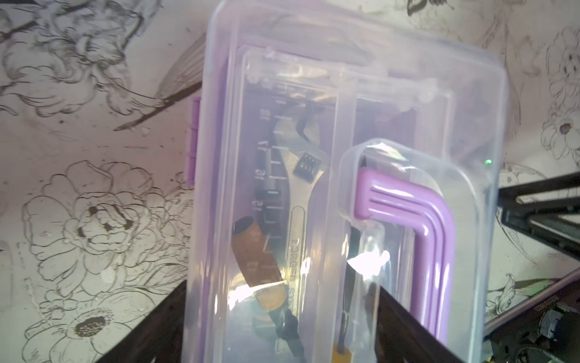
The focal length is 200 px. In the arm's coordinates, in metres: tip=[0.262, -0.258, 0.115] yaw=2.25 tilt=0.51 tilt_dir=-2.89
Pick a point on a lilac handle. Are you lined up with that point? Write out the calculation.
Lilac handle: at (397, 191)
Where the gripper would land: (257, 232)
Offset right in the image: about 0.056 m
Offset up in the image: about 0.044 m
Image right, in the arm's axes = (cos(yaw), sin(yaw)) = (cos(2.25), sin(2.25)) = (-0.628, 0.778)
Image up, in the arm's axes = (-sin(yaw), cos(yaw)) = (-0.778, -0.628)
Move = offset right * image right + offset up * image up = 0.056 * (-0.628, 0.778) + 0.044 * (-0.778, -0.628) = (-0.069, 0.016) m
Target = tip + move = (0.262, -0.258) + (-0.069, 0.016) = (0.193, -0.242) m
Length of the move = sqrt((-0.069)^2 + 0.016^2) = 0.071 m
Lined up (within 0.02 m)? 0.071 >= 0.02, so no
